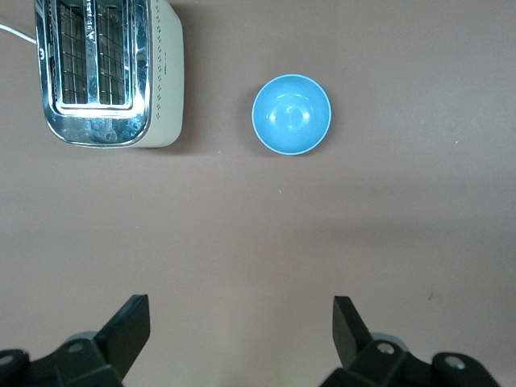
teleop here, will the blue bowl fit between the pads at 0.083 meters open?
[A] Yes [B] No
B
